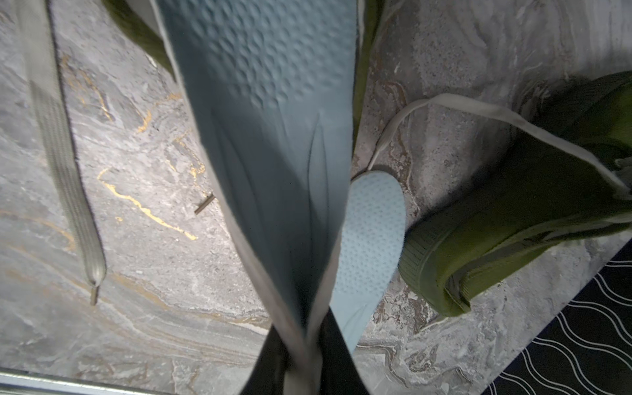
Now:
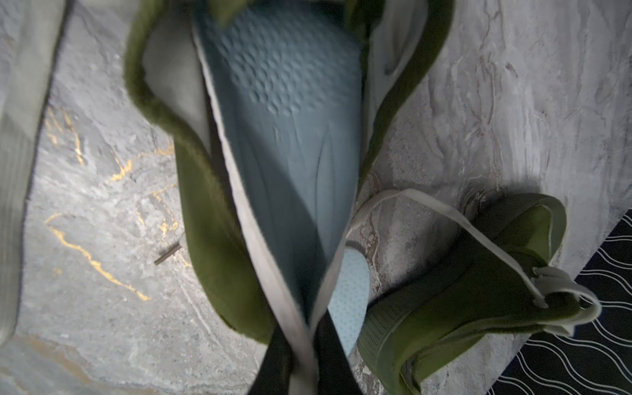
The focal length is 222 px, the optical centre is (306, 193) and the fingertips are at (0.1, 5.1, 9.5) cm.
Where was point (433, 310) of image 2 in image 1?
[480, 223]
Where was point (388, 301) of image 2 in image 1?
[427, 225]
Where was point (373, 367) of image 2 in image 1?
[416, 287]
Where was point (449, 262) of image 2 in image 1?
[501, 174]
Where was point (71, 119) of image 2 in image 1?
[90, 77]
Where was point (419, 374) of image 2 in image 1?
[469, 291]
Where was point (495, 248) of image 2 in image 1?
[564, 144]
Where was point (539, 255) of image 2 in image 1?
[624, 144]
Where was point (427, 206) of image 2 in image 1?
[468, 112]
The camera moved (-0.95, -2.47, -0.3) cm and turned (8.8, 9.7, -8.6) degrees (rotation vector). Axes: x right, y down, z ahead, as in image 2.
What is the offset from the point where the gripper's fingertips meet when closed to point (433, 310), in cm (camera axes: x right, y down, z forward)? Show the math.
Match in image 1: (480, 223)
Lens distortion: small, but non-square pixels can throw off triangulation
Depth: about 18.5 cm
Right of the camera: about 10.7 cm
Down from the camera: about 9.2 cm
Offset = (right, down, depth) - fingertips = (10.7, 9.2, 18.5) - (0.1, 5.1, 9.5) = (10.6, 4.1, 9.0) cm
Between the fingers? no
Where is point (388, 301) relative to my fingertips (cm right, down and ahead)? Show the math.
Match in image 1: (427, 225)
Lens distortion: small, but non-square pixels can throw off triangulation
Depth: about 21.1 cm
Right of the camera: about 7.8 cm
Down from the camera: about 9.6 cm
Offset = (right, down, depth) - fingertips = (7.8, 9.6, 21.1) - (0.1, 5.1, 9.5) = (7.7, 4.5, 11.6) cm
Between the fingers? no
